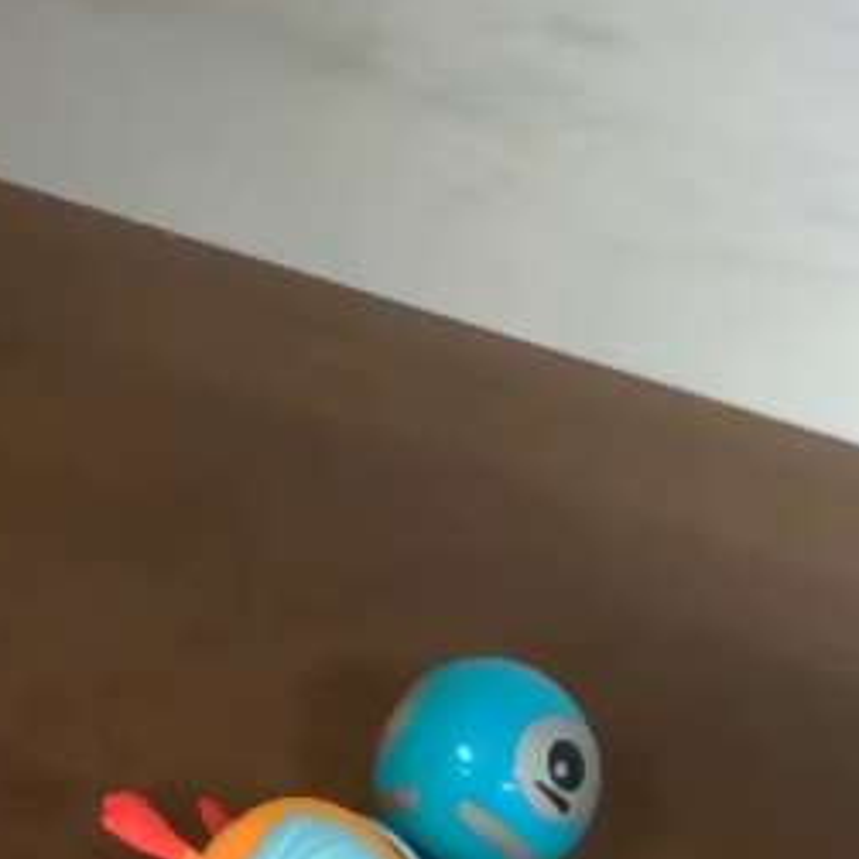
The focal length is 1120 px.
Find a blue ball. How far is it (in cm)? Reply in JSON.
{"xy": [487, 751], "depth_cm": 27.2}
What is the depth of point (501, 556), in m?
0.44
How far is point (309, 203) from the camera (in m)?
0.63
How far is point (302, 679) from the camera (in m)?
0.35
